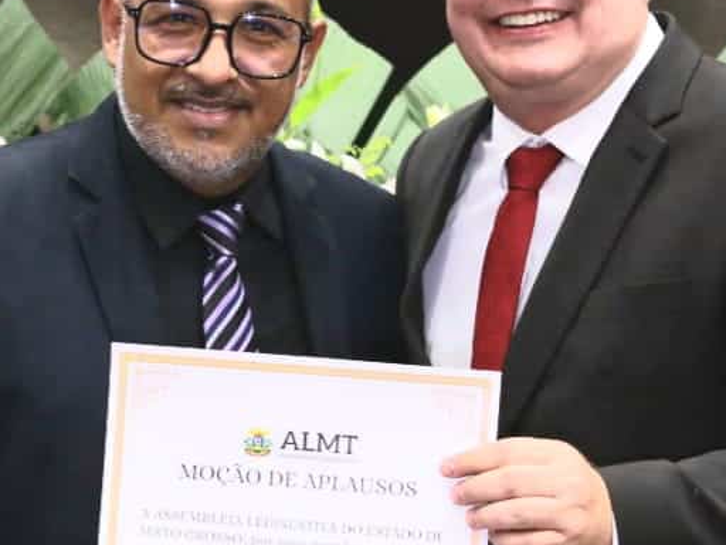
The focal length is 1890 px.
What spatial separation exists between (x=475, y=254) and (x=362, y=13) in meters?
2.12

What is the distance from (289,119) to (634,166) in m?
0.84

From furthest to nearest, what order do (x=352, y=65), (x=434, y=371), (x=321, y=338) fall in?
(x=352, y=65)
(x=321, y=338)
(x=434, y=371)

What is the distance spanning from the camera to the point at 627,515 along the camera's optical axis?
5.03ft

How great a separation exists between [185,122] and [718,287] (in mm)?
512

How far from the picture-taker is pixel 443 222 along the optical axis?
6.31ft

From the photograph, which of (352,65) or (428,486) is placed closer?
(428,486)

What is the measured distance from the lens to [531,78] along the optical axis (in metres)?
1.85

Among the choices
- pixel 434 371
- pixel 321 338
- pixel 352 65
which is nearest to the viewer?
pixel 434 371

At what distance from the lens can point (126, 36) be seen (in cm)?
180

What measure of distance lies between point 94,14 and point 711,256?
2416 mm

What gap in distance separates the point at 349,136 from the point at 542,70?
74cm

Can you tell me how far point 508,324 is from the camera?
1756 mm

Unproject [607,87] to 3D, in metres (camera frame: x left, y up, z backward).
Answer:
(-0.24, 0.18, -1.89)

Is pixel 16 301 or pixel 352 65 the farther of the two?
pixel 352 65

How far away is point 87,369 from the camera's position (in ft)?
5.51

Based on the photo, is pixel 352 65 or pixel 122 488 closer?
pixel 122 488

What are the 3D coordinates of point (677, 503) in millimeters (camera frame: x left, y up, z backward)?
(-257, -189, -1547)

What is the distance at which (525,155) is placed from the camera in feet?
6.12

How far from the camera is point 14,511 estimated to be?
5.48ft

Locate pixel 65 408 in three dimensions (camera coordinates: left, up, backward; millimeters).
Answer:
(264, -120, -1667)

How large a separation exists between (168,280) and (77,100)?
2.73 ft

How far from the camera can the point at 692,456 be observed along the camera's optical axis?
1.70 meters
